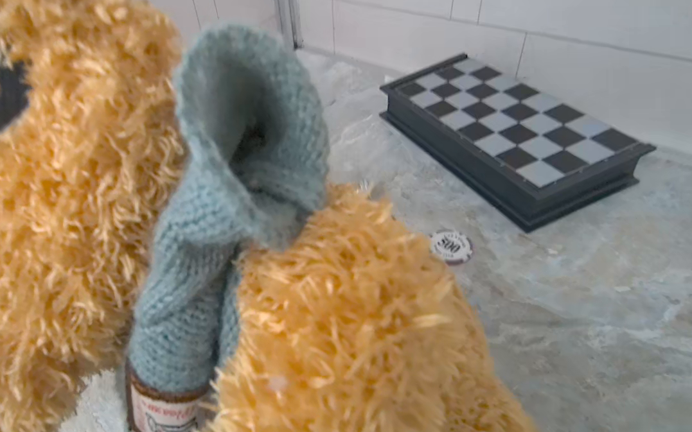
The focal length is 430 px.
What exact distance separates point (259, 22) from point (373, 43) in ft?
0.697

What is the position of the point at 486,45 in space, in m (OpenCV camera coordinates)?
(0.166, -0.200, 0.623)

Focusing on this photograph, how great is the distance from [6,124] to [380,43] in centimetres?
68.1

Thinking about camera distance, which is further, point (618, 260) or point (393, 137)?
point (393, 137)

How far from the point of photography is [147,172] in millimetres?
92

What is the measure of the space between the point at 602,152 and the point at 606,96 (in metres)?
0.124

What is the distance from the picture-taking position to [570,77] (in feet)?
1.907

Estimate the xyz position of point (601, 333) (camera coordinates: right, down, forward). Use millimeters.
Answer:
(186, 85, 387)

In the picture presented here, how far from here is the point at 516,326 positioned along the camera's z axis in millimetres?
391

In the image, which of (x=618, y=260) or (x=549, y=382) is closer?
(x=549, y=382)

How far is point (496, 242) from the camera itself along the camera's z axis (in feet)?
1.487

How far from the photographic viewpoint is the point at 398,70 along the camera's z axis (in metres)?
0.716

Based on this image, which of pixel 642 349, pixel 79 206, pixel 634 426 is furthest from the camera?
pixel 642 349

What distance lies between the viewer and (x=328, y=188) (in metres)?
0.098

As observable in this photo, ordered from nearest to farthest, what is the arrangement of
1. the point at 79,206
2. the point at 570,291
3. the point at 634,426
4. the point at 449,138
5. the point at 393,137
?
the point at 79,206
the point at 634,426
the point at 570,291
the point at 449,138
the point at 393,137

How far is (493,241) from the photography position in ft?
1.493

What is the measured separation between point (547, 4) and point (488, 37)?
0.072 m

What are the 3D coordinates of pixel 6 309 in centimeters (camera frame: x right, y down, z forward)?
(-7.8, 2.0, 8.4)

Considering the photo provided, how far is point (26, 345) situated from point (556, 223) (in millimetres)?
464

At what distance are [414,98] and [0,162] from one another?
51.6 cm

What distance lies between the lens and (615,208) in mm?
478

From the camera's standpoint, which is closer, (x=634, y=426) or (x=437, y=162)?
(x=634, y=426)

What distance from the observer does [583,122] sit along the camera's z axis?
509mm
